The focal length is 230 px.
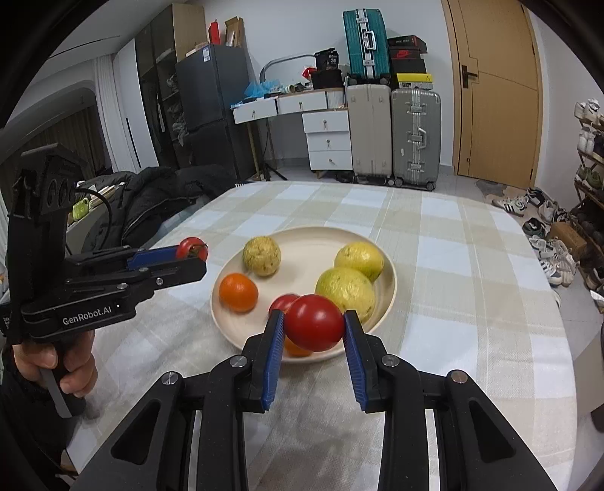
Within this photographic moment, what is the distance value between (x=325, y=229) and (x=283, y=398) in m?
0.22

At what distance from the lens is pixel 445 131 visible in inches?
62.38

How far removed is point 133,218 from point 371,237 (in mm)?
730

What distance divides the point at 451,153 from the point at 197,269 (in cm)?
227.8

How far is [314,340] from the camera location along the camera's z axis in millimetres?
105

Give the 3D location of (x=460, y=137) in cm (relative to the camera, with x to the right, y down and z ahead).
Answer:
(132.8, -111.2, 154.9)

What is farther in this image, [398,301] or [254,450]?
[398,301]

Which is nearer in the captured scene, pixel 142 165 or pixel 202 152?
pixel 202 152

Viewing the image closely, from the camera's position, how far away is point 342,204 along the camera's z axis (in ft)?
1.39

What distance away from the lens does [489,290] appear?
0.705 feet

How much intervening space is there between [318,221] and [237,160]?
2.05 m

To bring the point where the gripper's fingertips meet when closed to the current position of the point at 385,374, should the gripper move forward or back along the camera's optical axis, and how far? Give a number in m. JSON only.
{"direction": "back", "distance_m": 0.057}

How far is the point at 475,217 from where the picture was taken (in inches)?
13.44

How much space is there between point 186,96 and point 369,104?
1.85 meters

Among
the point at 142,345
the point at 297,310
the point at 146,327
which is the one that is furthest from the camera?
the point at 146,327

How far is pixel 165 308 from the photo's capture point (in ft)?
0.85

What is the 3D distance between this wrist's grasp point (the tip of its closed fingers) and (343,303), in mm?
54

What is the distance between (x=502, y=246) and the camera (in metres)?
0.27

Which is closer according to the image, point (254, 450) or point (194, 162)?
point (254, 450)

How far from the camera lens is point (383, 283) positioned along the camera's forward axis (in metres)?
0.24

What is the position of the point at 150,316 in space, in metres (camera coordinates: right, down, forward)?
(-0.218, 0.074, 0.249)

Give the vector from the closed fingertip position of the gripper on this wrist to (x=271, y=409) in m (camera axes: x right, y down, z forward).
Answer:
(-0.034, 0.082, 0.026)

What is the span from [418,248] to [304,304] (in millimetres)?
238

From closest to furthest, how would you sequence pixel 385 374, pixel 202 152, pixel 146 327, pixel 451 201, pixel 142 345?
pixel 385 374 < pixel 142 345 < pixel 146 327 < pixel 451 201 < pixel 202 152

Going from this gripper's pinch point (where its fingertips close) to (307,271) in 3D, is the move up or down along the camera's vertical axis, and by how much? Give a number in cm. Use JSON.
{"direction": "up", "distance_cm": 2.4}

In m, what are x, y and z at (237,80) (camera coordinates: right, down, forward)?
(-0.749, -1.789, 1.684)

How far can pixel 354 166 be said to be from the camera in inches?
66.32
